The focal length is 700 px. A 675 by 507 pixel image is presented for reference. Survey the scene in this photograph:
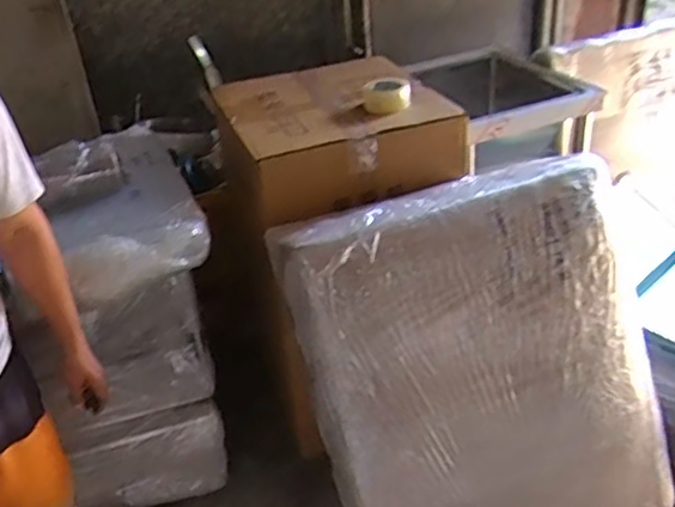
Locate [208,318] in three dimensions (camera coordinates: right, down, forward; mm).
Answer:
(-375, 190, 2030)

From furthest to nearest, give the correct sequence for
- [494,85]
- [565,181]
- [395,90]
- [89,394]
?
[494,85] > [395,90] > [565,181] > [89,394]

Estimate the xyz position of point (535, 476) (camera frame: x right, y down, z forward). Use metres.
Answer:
(0.439, 0.495, 1.546)

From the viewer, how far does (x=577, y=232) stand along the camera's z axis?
151.4cm

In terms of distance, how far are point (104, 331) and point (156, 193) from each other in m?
0.351

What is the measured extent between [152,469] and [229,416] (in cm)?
25.0

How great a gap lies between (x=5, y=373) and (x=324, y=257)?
59.7 centimetres

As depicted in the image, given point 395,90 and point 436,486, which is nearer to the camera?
point 436,486

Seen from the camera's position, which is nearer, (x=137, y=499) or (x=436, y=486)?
(x=436, y=486)

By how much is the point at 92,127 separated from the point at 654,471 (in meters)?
1.718

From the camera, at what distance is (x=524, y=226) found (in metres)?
1.475

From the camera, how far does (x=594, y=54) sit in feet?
8.275

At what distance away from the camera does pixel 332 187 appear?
164.3cm

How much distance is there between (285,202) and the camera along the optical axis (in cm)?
164.4

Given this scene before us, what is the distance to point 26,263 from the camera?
1.201 m

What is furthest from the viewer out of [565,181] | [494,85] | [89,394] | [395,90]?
[494,85]

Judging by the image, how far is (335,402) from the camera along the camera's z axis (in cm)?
137.7

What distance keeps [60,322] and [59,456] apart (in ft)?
0.896

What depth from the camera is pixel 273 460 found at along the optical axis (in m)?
1.887

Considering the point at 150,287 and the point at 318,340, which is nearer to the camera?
the point at 318,340

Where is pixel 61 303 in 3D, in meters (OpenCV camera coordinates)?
(-0.496, 0.089, 1.253)

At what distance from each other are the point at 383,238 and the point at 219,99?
2.603 feet

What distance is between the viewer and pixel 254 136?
164.8 cm
